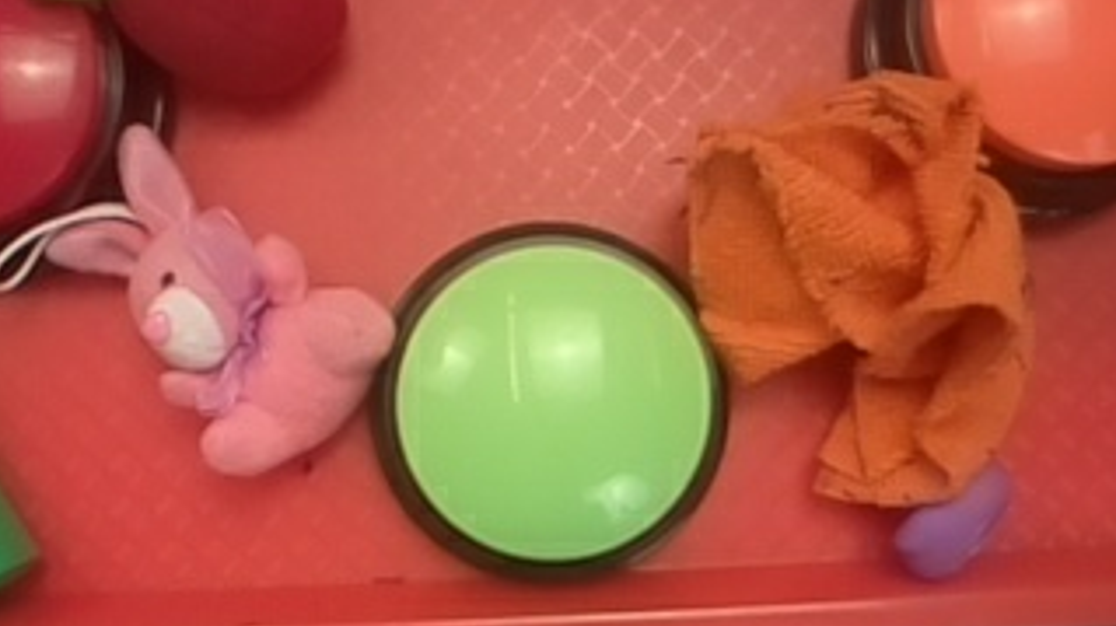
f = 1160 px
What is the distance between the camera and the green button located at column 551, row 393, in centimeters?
25.8 cm
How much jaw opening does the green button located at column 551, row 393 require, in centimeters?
8.1 cm
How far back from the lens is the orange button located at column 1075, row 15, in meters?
0.259 m
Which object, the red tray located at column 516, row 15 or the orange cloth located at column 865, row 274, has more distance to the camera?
the red tray
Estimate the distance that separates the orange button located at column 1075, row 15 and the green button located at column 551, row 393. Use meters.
0.148 m
